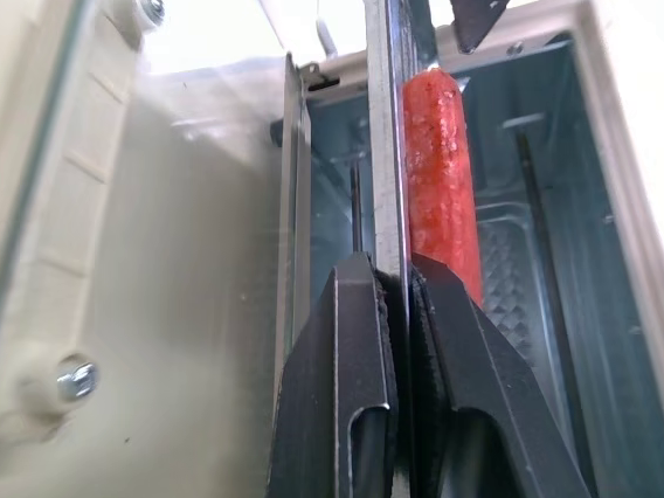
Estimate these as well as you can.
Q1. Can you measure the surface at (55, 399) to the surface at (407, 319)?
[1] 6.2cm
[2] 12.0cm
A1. [2]

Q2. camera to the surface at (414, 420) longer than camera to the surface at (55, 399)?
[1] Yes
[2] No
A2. [2]

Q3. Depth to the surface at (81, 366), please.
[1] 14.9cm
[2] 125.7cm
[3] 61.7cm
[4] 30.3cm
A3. [1]

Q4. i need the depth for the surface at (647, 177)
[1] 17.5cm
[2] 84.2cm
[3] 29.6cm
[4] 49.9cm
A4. [1]

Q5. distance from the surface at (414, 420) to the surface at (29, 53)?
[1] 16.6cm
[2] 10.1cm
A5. [1]

